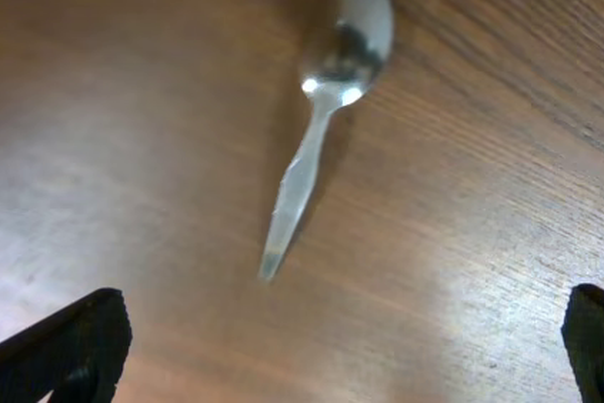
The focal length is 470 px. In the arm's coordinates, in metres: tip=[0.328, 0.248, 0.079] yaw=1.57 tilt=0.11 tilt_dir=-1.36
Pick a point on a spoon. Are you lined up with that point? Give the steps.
Spoon: pixel (340, 72)
Where the gripper would land: (373, 133)
Gap right in the image ≈ -0.010 m
Gap up in the image ≈ 0.026 m
Image right, in the arm's axes = (cos(yaw), sin(yaw)) = (cos(1.57), sin(1.57)) = (0.001, 1.000)
Image up, in the arm's axes = (-sin(yaw), cos(yaw)) = (-1.000, 0.001)
Move = gap right × image right + gap up × image up = -0.010 × (0.001, 1.000) + 0.026 × (-1.000, 0.001) = (-0.026, -0.010) m
Target = tip + move = (0.328, 0.248) + (-0.026, -0.010) = (0.302, 0.238) m
Length of the move = √((-0.026)² + (-0.010)²) = 0.028 m
Lined up (within 0.02 m)? 0.028 ≥ 0.02, so no
